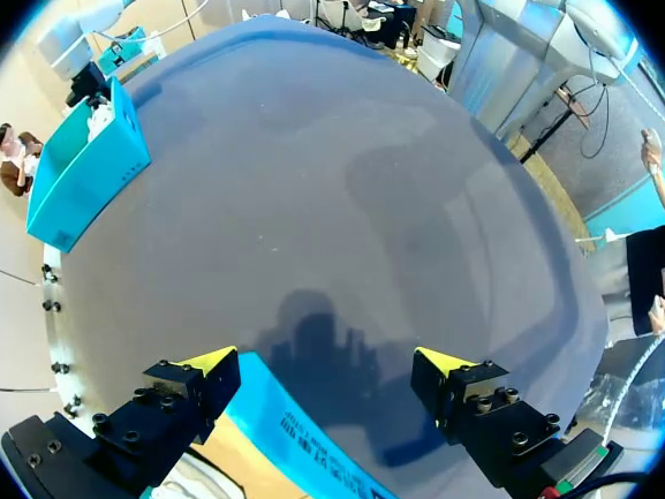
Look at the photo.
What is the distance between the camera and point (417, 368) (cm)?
approx. 10.3 centimeters
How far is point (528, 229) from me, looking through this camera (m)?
approx. 0.357 meters
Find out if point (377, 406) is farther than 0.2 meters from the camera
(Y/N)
Y
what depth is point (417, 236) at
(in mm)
approx. 336 millimeters
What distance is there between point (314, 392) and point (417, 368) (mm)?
approx. 210 millimeters
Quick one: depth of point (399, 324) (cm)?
approx. 29.6 centimeters
